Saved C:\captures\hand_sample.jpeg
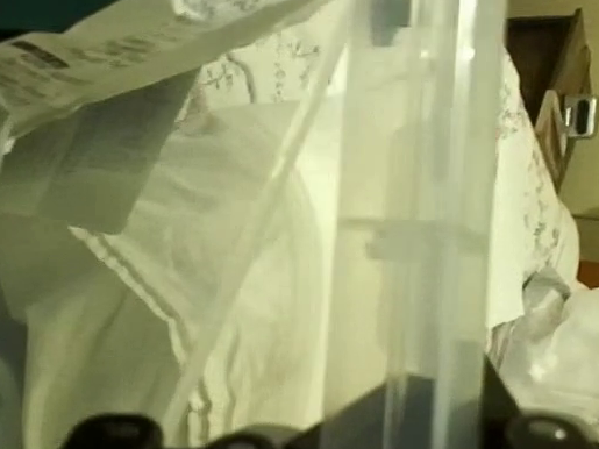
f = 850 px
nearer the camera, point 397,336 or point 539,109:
point 397,336
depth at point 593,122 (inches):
92.5
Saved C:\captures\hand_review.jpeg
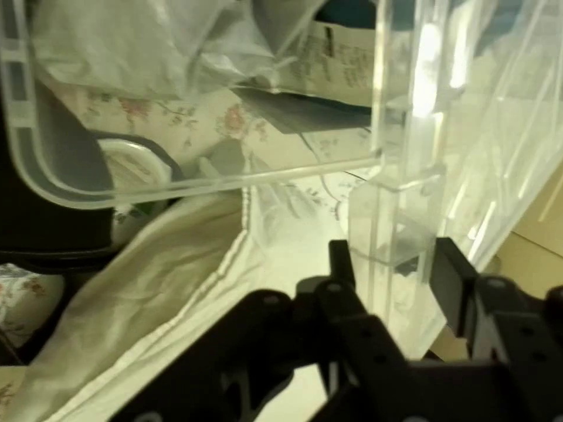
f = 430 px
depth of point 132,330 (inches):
18.7
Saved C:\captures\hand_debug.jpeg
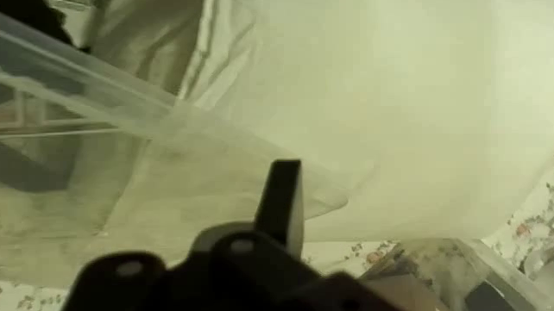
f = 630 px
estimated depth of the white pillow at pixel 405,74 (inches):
25.0
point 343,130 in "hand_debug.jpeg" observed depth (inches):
25.4
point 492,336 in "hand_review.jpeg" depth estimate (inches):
3.9
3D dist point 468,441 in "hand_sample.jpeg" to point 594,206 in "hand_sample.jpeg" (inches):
98.6
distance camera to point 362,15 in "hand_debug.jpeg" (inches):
22.5
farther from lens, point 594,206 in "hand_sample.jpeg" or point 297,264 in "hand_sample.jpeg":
point 594,206 in "hand_sample.jpeg"
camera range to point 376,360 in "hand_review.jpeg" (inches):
3.4
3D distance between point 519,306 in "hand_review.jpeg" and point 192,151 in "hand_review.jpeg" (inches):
18.1
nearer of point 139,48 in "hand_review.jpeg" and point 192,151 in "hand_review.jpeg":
point 139,48 in "hand_review.jpeg"
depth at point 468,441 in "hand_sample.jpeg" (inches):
5.2
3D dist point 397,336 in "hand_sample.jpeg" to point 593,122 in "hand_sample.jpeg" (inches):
93.1
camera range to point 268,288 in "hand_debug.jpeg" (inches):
4.1
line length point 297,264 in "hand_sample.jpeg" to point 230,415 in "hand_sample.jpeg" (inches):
4.3
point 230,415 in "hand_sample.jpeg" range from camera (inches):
19.5
